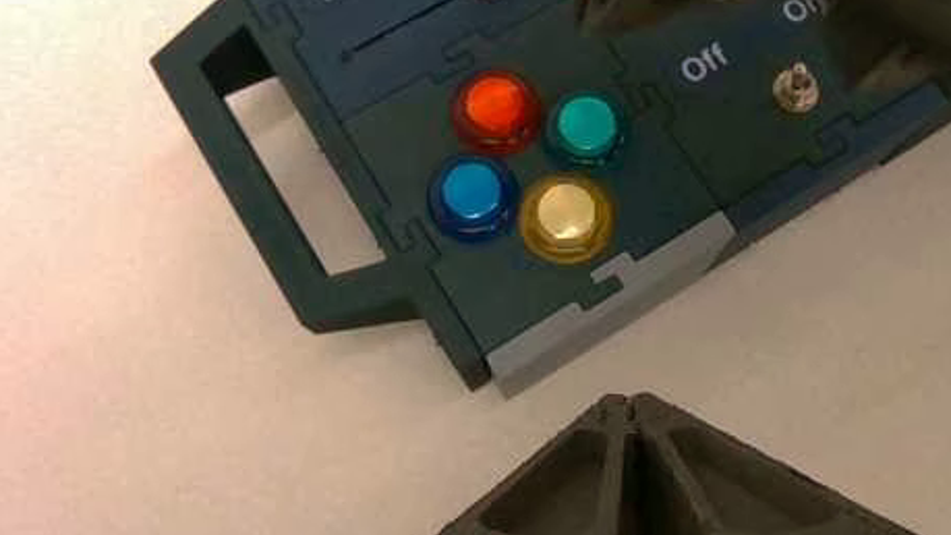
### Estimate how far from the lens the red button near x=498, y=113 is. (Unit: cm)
32.3 cm or so.

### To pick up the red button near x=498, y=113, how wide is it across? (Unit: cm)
3.2 cm or so.

